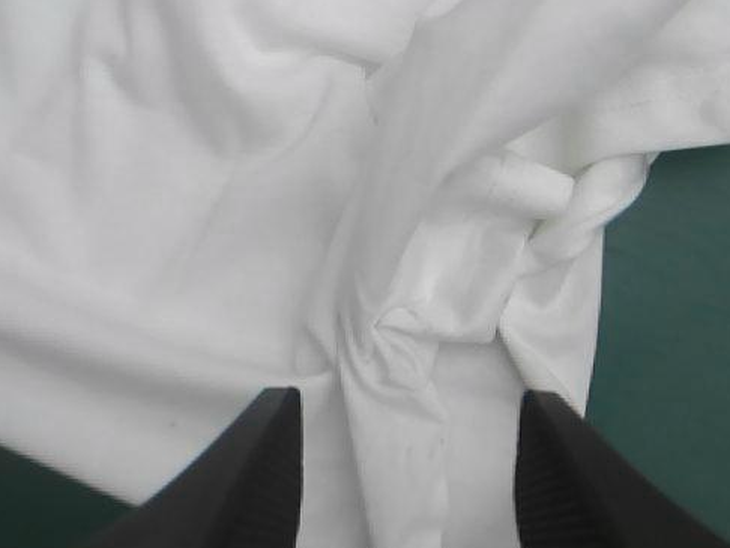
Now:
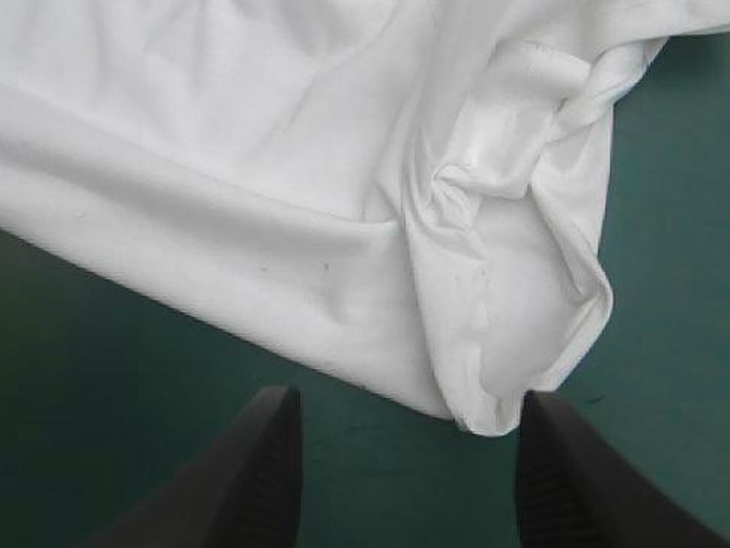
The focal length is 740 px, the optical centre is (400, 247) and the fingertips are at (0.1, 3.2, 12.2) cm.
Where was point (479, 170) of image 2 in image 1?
[434, 312]
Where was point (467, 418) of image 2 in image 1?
out of view
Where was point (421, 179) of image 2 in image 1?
[358, 330]
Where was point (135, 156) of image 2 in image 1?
[6, 288]
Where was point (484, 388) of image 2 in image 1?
out of view
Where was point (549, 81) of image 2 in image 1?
[518, 205]
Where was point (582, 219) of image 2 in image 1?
[564, 369]
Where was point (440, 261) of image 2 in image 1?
[386, 431]
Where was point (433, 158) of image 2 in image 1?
[371, 307]
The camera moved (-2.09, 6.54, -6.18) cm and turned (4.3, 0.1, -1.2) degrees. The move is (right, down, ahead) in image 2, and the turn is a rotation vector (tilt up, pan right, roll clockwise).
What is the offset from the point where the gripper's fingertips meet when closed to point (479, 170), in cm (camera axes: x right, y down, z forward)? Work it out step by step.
Match in image 1: (434, 312)
Lens distortion: small
Without the rotation = (434, 312) rotated by (-4.3, -0.1, 1.2) degrees = (431, 369)
Parallax in y = 369 - 170 = 199 px
Pixels from centre = 369 - 247 = 122 px
Depth = (focal length * move down - pixels from centre * move ahead) / parallax = (740 * 6.54 - 122 * (-6.18)) / 199 = (4839.6 - (-753.96)) / 199 = 5593.56 / 199 = 28.1 cm
Right of the camera = (x - centre x) * depth / focal length = (479 - 400) * 28.1 / 740 = 3.0 cm
Down from the camera = (y - centre y) * depth / focal length = (170 - 247) * 28.1 / 740 = -2.9 cm
Offset = (right, down, depth) - fingertips = (3.0, -2.9, 28.1) - (0.1, 3.2, 12.2) = (2.9, -6.1, 15.9) cm
Would closing now pinch that exact spot? no
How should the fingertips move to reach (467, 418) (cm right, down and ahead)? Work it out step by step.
Match in image 1: out of view, so can't triangulate
Depth ~ 27.3 cm
Right of the camera = (x - centre x) * depth / focal length = (467 - 400) * 27.3 / 740 = 2.5 cm
Down from the camera = (y - centre y) * depth / focal length = (418 - 247) * 27.3 / 740 = 6.3 cm
Offset = (right, down, depth) - fingertips = (2.5, 6.3, 27.3) - (0.1, 3.2, 12.2) = (2.4, 3.1, 15.1) cm
Would closing now pinch that exact spot? no
